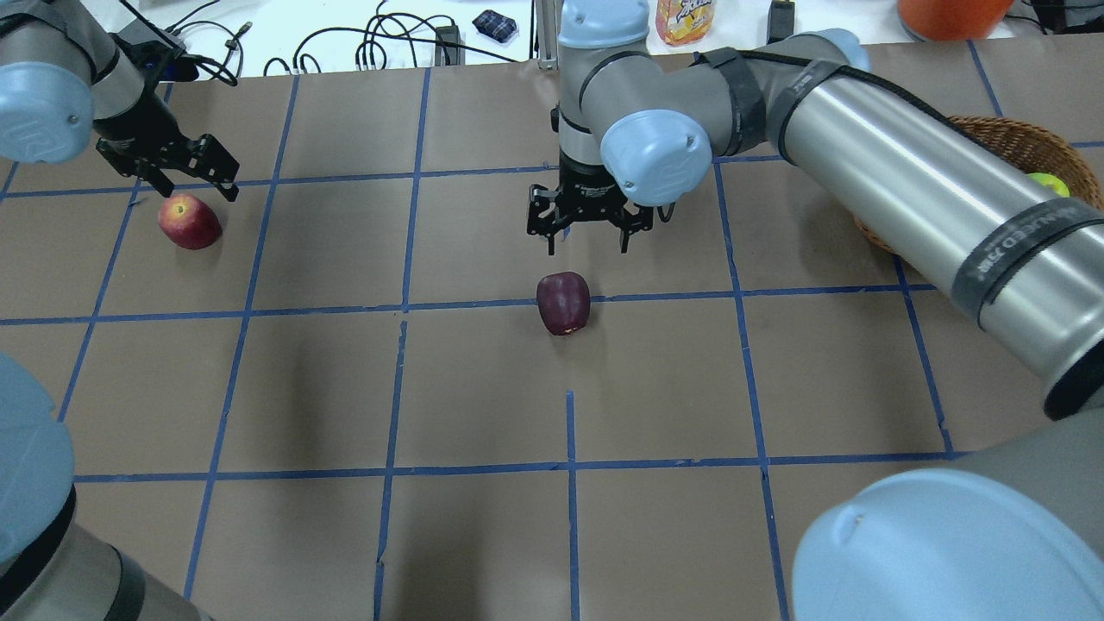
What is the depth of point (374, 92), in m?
1.082
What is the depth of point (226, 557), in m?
0.765
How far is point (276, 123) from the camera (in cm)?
105.4
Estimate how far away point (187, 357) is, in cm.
88.0
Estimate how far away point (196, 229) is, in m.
0.919
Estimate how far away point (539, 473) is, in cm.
78.1
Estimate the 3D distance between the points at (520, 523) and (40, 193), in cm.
99.6
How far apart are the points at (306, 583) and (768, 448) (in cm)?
60.4
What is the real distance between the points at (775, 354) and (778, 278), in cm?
11.9
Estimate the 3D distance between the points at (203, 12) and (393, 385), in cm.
103.0
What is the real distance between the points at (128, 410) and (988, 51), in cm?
148.8
